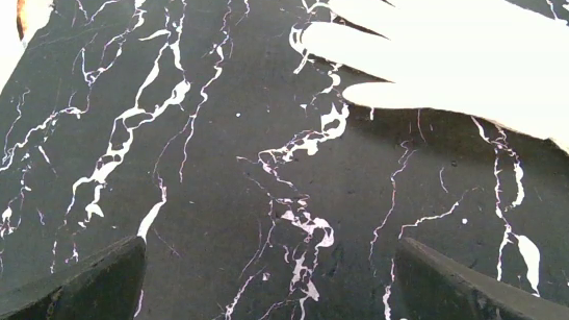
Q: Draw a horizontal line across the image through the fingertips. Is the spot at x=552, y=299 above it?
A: Nope.
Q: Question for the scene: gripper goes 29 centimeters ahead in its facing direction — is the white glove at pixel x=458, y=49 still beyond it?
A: nope
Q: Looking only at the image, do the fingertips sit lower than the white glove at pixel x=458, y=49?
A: Yep.
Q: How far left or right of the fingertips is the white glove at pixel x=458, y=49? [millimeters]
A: From here, 113 millimeters to the right.
